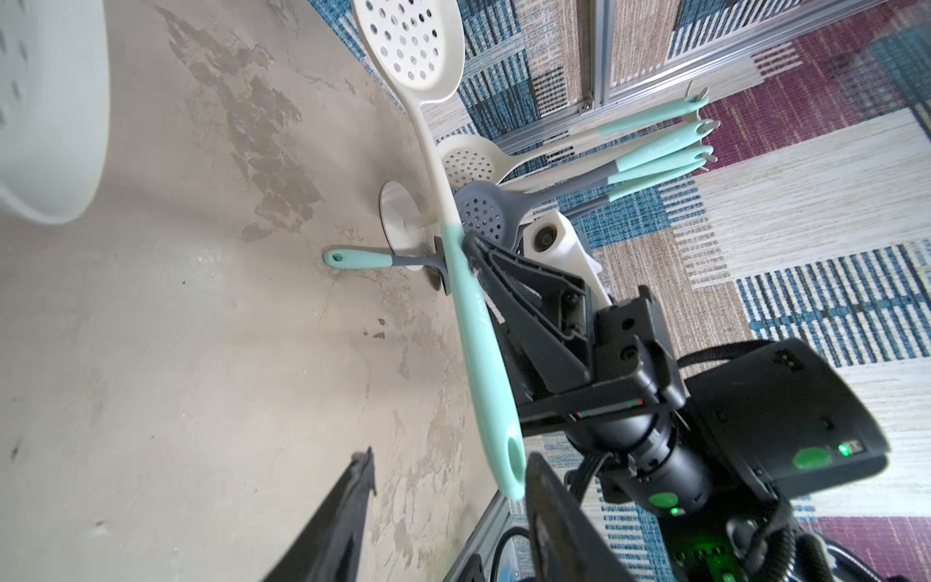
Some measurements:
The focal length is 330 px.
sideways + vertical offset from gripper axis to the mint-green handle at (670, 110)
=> right: 0.244 m, up: 0.085 m
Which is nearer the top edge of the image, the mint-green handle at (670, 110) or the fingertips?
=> the mint-green handle at (670, 110)
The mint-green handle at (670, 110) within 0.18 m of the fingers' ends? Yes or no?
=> no
